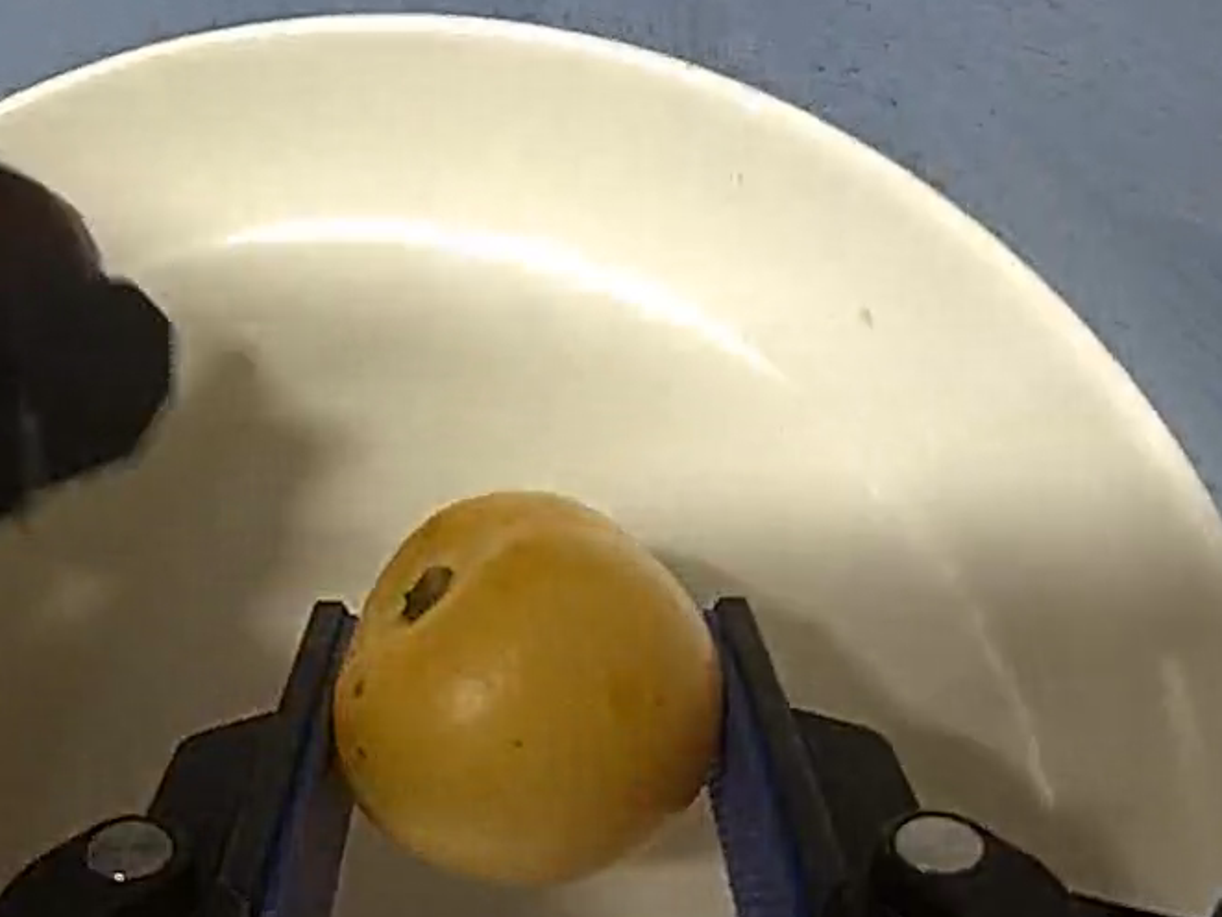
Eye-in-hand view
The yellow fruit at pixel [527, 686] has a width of 3.5 centimetres.
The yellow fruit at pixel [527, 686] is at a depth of 9.2 centimetres.
